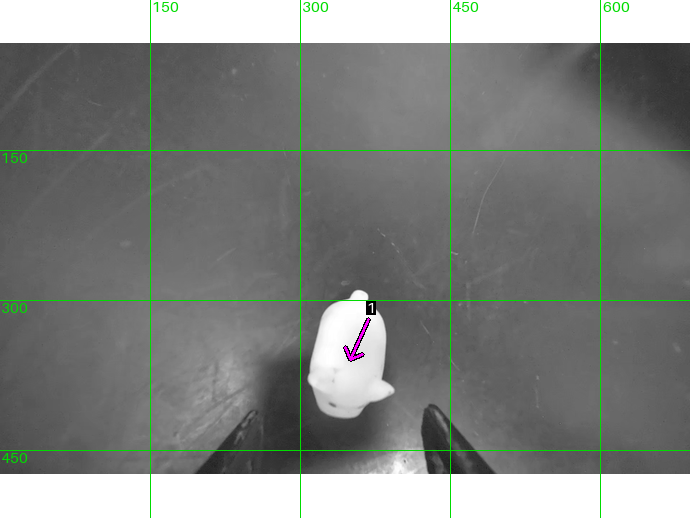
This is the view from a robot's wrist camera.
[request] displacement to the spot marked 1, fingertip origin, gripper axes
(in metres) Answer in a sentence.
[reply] Relative to the gripper's fingertips, the spot marked 1 is positioned 0.004 m to the right, 0.021 m up and 0.008 m forward.
